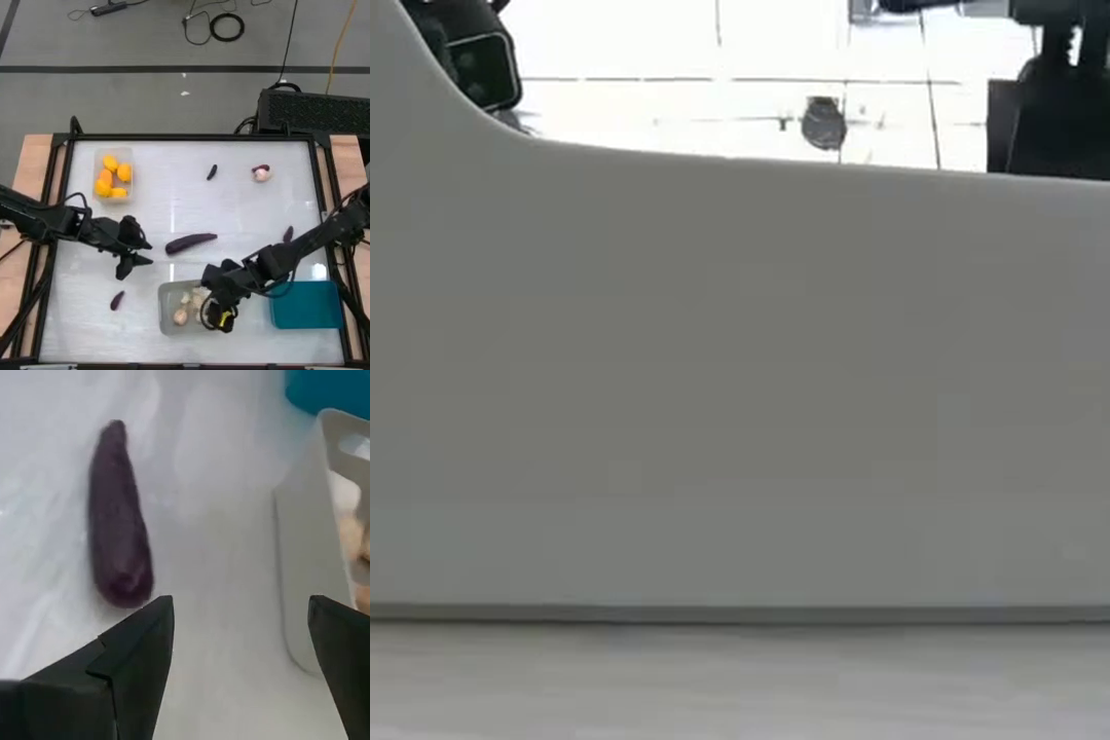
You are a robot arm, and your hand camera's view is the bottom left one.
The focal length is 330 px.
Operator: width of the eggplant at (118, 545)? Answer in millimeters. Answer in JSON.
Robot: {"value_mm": 31}
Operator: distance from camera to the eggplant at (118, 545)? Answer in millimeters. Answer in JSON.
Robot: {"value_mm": 186}
